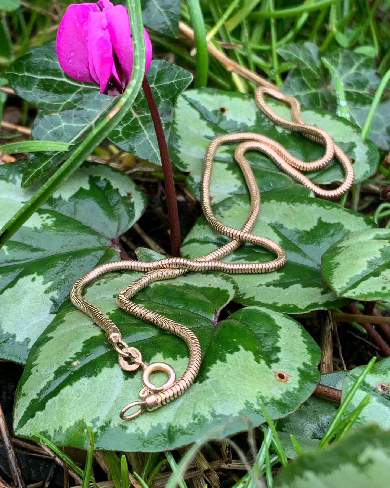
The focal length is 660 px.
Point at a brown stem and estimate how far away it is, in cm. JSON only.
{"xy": [165, 171], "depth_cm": 16.2}
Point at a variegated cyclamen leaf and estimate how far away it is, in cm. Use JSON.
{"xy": [202, 406], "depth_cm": 12.1}
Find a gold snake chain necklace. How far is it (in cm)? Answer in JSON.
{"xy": [214, 257], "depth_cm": 16.5}
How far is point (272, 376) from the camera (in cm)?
12.6
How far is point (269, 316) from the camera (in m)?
0.140
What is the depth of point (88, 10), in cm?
13.7
